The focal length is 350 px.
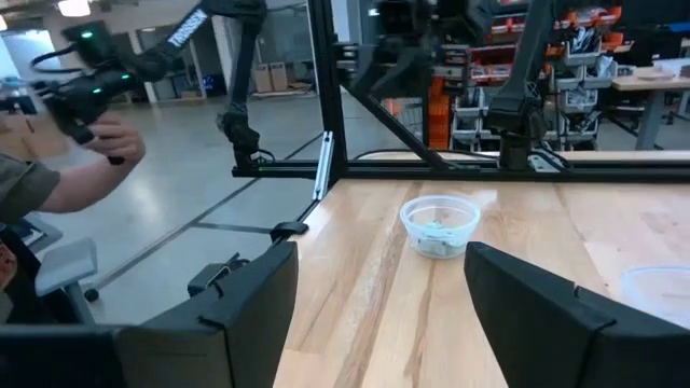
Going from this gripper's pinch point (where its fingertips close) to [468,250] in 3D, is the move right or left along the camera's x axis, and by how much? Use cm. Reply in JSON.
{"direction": "right", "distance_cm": 2.6}

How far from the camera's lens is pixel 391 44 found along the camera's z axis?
40.9 cm

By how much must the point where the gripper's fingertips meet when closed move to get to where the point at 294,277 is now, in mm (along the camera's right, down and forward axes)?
(-25, 5, -9)

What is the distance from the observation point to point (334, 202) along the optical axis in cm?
65.8

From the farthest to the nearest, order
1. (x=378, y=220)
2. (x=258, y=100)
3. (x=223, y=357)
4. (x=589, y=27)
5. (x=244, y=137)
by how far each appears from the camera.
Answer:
(x=258, y=100) > (x=589, y=27) > (x=244, y=137) > (x=378, y=220) > (x=223, y=357)

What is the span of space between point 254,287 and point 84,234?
2.96m

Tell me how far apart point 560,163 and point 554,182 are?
0.04 meters

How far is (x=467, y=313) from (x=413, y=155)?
0.49 m

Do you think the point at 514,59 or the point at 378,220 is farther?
the point at 514,59

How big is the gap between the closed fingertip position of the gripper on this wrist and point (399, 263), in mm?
362

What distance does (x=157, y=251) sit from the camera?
2.11 meters

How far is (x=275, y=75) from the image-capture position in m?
4.88

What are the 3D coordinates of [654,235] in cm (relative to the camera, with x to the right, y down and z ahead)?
(40.5, 5.2, 45.5)

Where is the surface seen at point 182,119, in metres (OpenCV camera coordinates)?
(-2.521, -1.186, 5.377)

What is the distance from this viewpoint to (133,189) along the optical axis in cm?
316.7

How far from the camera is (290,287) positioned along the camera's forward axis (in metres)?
0.10

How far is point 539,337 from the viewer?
0.07 meters

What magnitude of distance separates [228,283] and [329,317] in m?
0.33

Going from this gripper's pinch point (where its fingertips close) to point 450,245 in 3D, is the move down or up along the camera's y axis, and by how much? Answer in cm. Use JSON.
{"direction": "down", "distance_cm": 4.5}

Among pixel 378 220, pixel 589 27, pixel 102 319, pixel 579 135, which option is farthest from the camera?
pixel 579 135

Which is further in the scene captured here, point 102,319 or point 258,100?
point 258,100

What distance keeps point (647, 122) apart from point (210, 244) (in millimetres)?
2659

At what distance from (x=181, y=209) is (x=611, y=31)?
2.87 m

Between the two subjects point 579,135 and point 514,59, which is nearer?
point 514,59

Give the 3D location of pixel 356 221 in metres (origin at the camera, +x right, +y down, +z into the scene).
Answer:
(0.017, 0.042, 0.577)

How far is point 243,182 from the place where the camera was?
119.62 inches

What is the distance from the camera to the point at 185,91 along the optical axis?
4.93 metres
